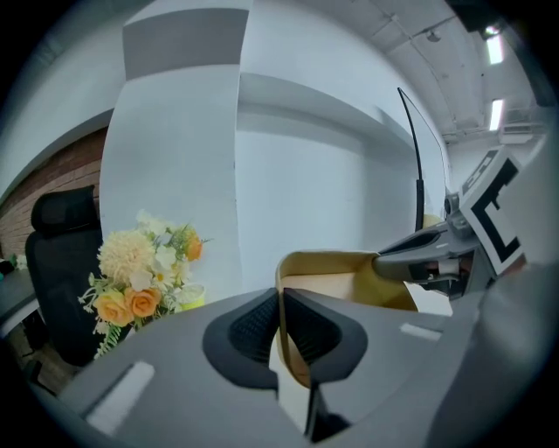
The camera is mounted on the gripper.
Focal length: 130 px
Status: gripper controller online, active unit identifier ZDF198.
Q1. Give me the range from the camera to pixel (x=296, y=225). I need it in cm. Reply in plain English.
A1. Approximately 58.0 centimeters.

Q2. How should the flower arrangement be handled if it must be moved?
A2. It should be held gently by its base so that the petals and leaves are not crushed.

Q3. Please estimate how far pixel (x=189, y=156) lies from the container seen at (x=336, y=280). I need it in cm. Reply in plain English.
A3. roughly 37.8 centimeters

Q4. Which is farther out, the container seen at (x=336, y=280) or pixel (x=189, y=156)? Reply in plain English.
A4. Looks like pixel (x=189, y=156).

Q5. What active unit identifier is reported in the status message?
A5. The reported active unit identifier is ZDF198.

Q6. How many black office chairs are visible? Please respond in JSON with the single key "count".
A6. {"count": 1}

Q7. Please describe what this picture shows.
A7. A wide-angle view from a gripper shows its dark fingers at a yellowish, open object on a grey surface, with a flower arrangement and a black chair to the left, another robotic device to the right, and white walls behind.

